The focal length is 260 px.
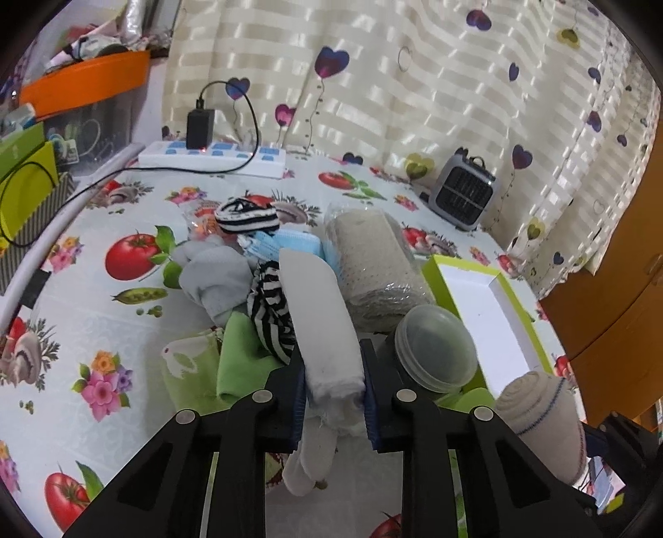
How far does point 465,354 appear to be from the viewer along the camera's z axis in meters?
0.17

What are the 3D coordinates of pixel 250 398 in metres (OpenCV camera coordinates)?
(-0.027, 0.039, 0.076)

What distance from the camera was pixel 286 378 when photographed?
0.289 ft

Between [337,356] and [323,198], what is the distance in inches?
12.37

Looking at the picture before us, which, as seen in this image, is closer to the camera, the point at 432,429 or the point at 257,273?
the point at 432,429

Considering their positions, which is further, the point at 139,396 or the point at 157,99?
the point at 157,99

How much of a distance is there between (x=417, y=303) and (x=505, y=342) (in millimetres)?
200

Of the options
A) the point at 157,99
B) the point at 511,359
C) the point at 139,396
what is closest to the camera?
the point at 139,396

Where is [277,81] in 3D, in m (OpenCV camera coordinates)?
(-0.097, -0.367, 0.354)

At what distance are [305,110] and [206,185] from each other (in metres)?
0.24

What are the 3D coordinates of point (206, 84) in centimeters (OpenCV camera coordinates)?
(-23.7, -37.6, 33.3)

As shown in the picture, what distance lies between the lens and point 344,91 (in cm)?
37.1

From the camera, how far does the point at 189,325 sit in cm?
18.0

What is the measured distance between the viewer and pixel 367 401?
0.282 ft

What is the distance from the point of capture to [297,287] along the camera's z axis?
0.13 m

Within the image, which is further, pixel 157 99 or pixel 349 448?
pixel 157 99

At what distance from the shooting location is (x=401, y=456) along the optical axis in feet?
0.51

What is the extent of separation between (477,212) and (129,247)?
55.8 centimetres

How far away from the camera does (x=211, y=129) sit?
330mm

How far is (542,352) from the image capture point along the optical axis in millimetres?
241

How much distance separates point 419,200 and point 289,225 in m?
0.33

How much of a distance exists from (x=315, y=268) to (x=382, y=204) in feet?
1.06

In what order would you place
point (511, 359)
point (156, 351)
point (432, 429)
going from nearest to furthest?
point (432, 429) < point (156, 351) < point (511, 359)
